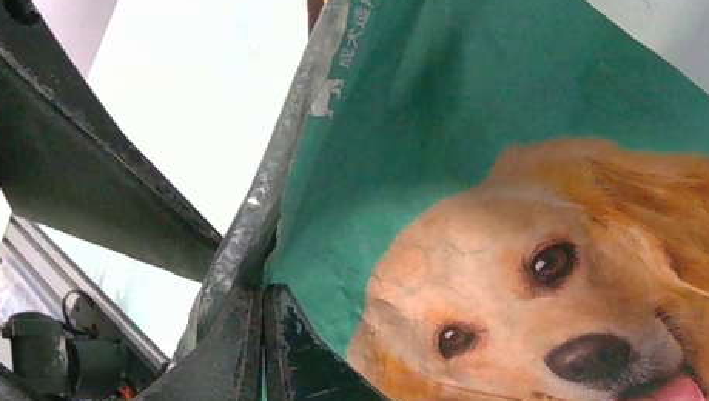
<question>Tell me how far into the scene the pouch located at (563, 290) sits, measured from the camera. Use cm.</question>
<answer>18.3</answer>
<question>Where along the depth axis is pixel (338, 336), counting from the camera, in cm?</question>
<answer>17.1</answer>
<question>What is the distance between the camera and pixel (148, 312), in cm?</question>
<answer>66.1</answer>
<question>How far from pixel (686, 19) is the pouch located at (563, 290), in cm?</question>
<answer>31.9</answer>
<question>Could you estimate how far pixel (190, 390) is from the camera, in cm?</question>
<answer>8.4</answer>
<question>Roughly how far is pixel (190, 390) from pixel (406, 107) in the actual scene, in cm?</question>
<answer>9.3</answer>
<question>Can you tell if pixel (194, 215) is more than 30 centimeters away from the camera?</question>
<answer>No</answer>
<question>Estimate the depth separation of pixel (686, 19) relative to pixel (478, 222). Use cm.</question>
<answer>25.6</answer>
